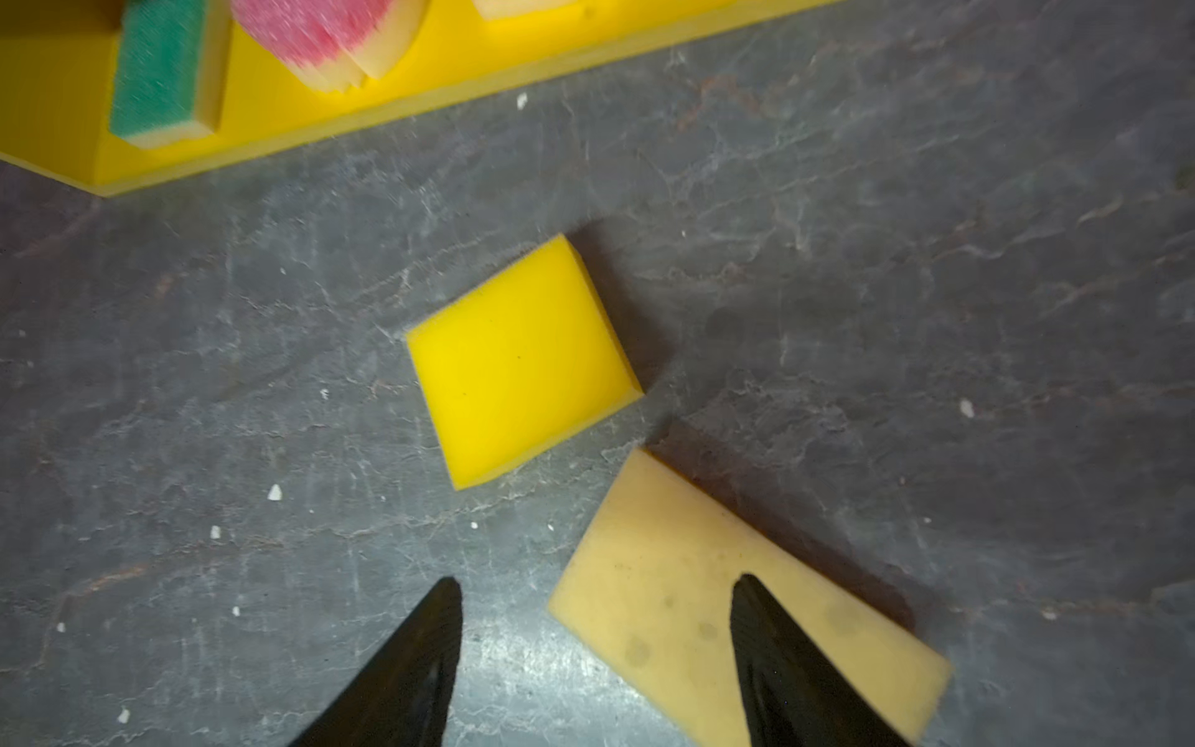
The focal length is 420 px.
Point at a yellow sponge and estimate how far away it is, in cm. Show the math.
Location: (520, 358)
Endpoints: (429, 412), (607, 313)
Apparent size = √((607 - 429)² + (412 - 313)²) = 204 px
Physical size ≈ 8.6 cm
Distance = focal length · physical size / apparent size = 420 · 8.6 / 204 = 17.7 cm
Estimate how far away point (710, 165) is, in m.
0.187
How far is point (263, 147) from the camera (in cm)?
26.2
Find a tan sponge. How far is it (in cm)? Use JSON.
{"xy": [679, 567], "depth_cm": 15.1}
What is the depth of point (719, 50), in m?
0.192
